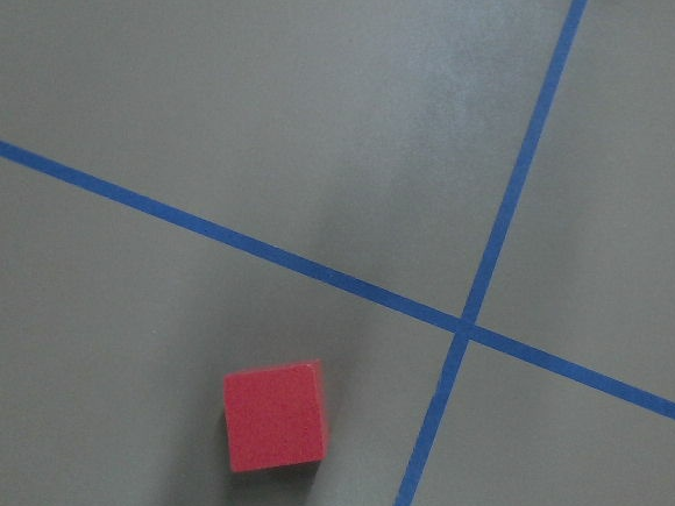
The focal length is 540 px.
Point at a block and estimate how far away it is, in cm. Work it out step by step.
Position in the image: (275, 412)
Edge pixels: (270, 366), (281, 466)
Span in pixels = sqrt((281 - 270)^2 + (466 - 366)^2) = 101 px
Physical span: about 5.2 cm
Depth = focal length * physical span / span in pixels = 540 * 5.2 / 101 = 27.8 cm
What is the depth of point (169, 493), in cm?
32.9
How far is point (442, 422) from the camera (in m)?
0.341
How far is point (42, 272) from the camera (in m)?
0.345
